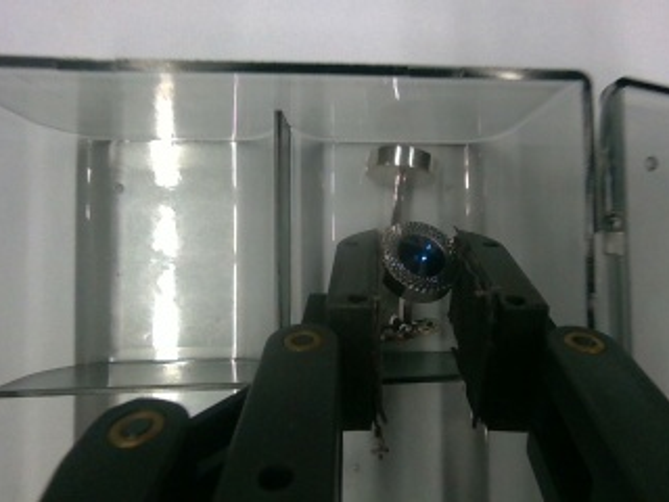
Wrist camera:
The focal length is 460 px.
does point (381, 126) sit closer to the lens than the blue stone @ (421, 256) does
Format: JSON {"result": false}
